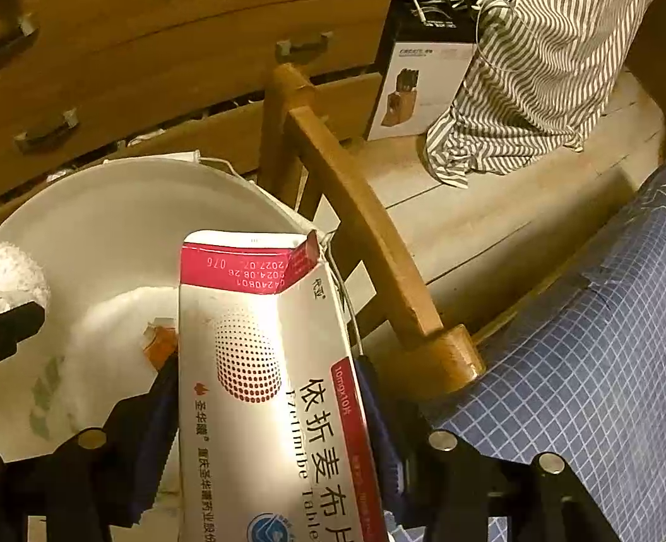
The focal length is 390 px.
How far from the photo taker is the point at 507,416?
8.58 inches

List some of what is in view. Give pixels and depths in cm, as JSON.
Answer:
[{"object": "pill box", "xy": [275, 404], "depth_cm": 10.0}]

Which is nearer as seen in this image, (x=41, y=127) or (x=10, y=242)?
(x=10, y=242)

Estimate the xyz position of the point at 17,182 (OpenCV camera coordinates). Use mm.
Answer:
(-479, -139, 445)

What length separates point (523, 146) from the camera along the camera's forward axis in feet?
3.051

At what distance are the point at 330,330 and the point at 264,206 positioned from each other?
0.115 m

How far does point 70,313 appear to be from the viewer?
0.867 ft

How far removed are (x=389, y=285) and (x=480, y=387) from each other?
93mm

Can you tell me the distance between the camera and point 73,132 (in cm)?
44.1

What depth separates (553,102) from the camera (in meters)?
0.867

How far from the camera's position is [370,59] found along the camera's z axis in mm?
640

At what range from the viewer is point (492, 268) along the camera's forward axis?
2.709 feet

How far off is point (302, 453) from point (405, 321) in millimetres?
131

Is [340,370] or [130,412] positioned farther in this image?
[340,370]

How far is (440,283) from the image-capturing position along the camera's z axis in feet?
2.593

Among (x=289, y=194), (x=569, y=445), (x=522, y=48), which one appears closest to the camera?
(x=569, y=445)

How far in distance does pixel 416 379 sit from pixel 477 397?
0.056m

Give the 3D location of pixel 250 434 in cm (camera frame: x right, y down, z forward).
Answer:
(-2.0, 4.2, 9.2)
